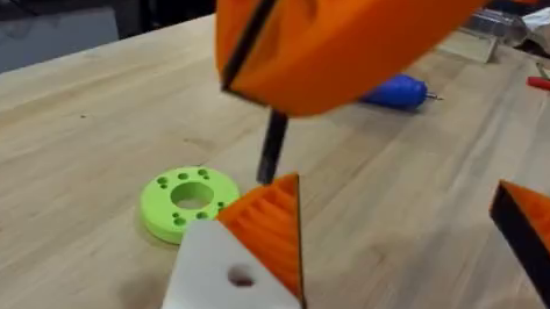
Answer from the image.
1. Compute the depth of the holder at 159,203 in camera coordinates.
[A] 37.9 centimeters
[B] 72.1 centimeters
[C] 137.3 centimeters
A
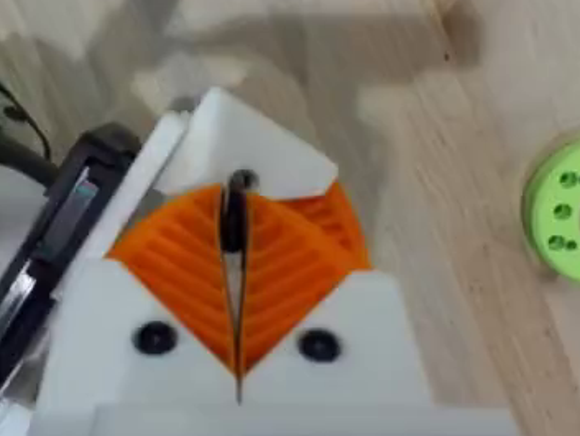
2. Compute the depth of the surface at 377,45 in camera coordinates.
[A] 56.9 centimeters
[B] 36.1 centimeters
B
